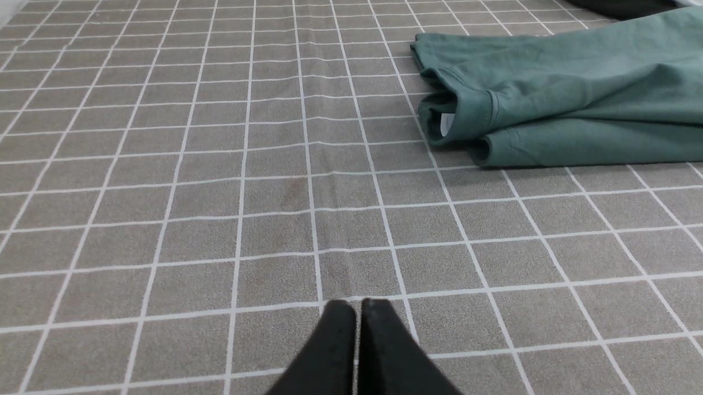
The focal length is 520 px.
Tell me the distance from the viewpoint to the white label at (448,124).
A. 1292 millimetres
B. 716 millimetres
C. 220 millimetres
D. 396 millimetres
D
depth of pixel (555,296)
A. 2106 millimetres
B. 1095 millimetres
C. 296 millimetres
D. 569 millimetres
C
Guess how far pixel (660,364) is from the lens.
A. 261 millimetres
B. 369 millimetres
C. 522 millimetres
A
In this picture, how far from the camera is pixel (331,25)?
A. 613 millimetres
B. 435 millimetres
A
